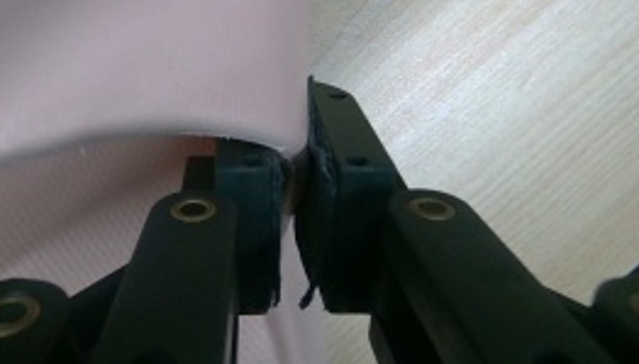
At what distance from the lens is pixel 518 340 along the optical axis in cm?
5.9

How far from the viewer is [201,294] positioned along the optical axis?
0.062 metres

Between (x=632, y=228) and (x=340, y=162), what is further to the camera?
(x=632, y=228)

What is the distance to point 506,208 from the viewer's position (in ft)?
0.566

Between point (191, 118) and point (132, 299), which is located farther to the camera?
point (191, 118)

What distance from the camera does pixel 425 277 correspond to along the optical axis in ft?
0.225

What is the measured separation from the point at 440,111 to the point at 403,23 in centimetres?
2.8

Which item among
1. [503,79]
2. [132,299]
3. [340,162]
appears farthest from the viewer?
[503,79]

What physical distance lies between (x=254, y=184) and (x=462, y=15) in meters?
0.104

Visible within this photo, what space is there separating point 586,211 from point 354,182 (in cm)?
12.1

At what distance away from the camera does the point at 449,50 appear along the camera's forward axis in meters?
0.161

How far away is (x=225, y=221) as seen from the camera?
7.6 cm

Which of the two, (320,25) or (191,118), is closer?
(191,118)

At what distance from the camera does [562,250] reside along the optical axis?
178 mm

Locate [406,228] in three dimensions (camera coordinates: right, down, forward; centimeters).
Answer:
(1.2, 0.6, 7.6)

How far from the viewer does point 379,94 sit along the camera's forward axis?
0.159 metres

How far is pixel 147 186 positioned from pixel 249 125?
0.063 metres

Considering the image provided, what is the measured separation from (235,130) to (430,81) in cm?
8.5

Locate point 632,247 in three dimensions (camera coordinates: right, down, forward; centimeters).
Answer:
(9.8, 2.0, 18.3)

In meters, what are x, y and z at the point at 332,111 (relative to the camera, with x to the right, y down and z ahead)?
(0.002, -0.014, 0.105)

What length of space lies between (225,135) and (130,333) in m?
0.047

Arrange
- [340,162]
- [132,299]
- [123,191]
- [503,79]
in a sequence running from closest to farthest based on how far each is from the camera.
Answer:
[132,299] → [340,162] → [123,191] → [503,79]

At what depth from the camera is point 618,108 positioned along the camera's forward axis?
17.5cm
